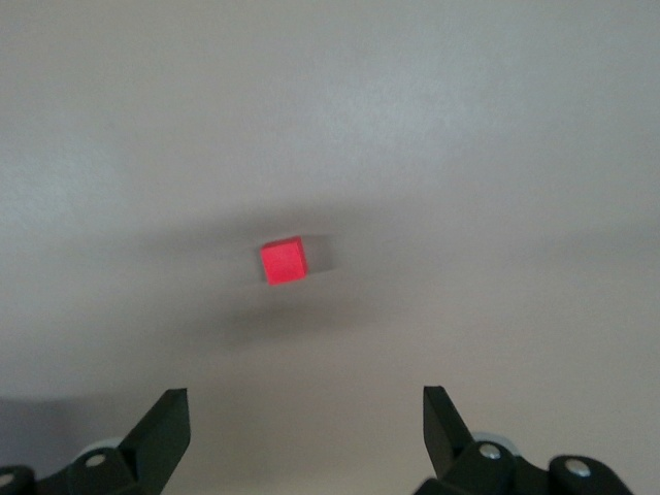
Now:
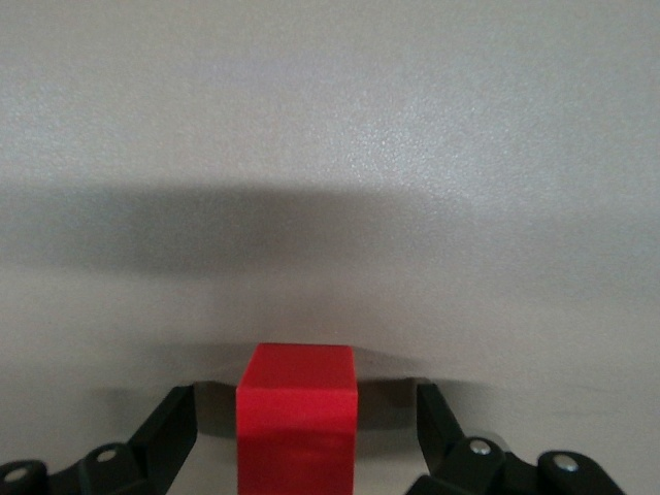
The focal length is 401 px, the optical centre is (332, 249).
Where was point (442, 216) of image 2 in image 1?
[318, 179]
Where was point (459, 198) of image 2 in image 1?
[322, 171]
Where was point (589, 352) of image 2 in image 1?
[386, 214]
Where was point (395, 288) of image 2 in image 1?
[309, 209]
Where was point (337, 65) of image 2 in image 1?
[268, 138]
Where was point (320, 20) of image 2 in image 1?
[258, 125]
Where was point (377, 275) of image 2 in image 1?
[302, 206]
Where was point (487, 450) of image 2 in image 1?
on the gripper
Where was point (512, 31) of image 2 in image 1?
[323, 111]
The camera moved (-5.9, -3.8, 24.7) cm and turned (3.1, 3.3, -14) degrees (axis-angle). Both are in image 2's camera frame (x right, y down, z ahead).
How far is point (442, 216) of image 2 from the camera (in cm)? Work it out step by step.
Same point in image 1: (318, 179)
Lens distortion: small
With the camera's turn undone = (318, 179) rotated by (-3.1, -3.3, 14) degrees = (310, 197)
Parallax in x = 310 - 442 = -132 px
Pixels from centre = 310 - 332 = -22 px
Depth = (focal length · move right - pixels from centre · move ahead) / parallax = (401 · (-5.9) - (-22) · 24.7) / (-132) = (-2365.9 - (-543.4)) / (-132) = -1822.5 / (-132) = 13.8 cm
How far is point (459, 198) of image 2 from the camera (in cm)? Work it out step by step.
Same point in image 1: (322, 171)
Lens distortion: small
With the camera's turn undone = (322, 171) rotated by (-3.1, -3.3, 14) degrees = (316, 190)
Parallax in x = 316 - 459 = -143 px
Pixels from centre = 316 - 332 = -16 px
Depth = (focal length · move right - pixels from centre · move ahead) / parallax = (401 · (-5.9) - (-16) · 24.7) / (-143) = (-2365.9 - (-395.2)) / (-143) = -1970.7 / (-143) = 13.8 cm
